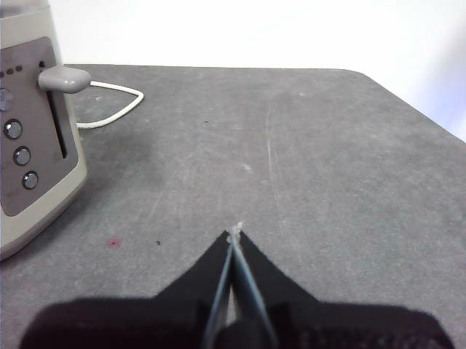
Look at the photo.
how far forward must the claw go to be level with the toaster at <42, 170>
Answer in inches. That'd be 4.9 inches.
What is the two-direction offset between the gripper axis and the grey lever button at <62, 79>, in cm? Shift 12.4 centimetres left and 5.0 centimetres up.
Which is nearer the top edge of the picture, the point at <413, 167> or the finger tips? The point at <413, 167> is closer to the top edge than the finger tips.
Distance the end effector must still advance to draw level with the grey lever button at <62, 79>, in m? Around 0.126 metres forward.
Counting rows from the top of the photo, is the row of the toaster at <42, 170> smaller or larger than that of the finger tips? The row number is smaller for the toaster at <42, 170>.
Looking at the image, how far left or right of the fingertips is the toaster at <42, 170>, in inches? 6.0 inches left, approximately.
